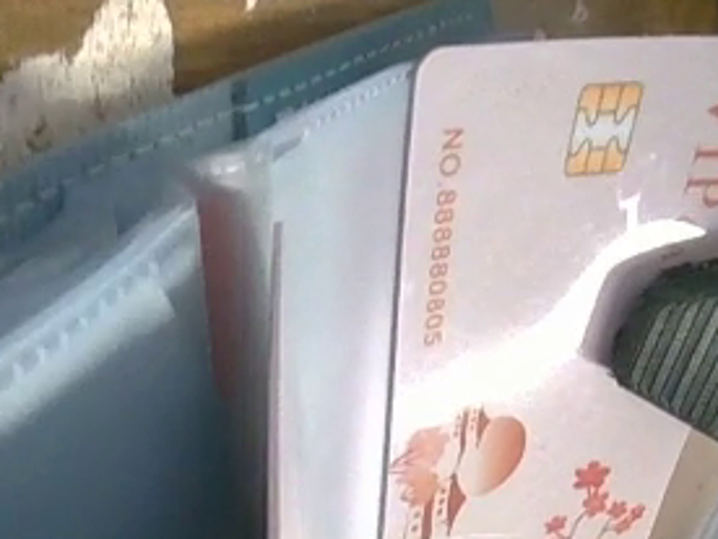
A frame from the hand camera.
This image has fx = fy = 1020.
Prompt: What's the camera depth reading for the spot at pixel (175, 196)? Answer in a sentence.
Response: It's 0.091 m away.

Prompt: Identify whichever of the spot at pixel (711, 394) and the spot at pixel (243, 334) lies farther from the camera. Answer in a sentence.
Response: That's the spot at pixel (711, 394).

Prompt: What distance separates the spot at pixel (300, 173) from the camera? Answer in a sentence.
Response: It's 0.106 m away.

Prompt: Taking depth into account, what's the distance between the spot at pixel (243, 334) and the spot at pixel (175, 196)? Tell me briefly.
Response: Somewhere around 0.015 m.

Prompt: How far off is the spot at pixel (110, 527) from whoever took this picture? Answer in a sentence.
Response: It's roughly 0.086 m from the lens.

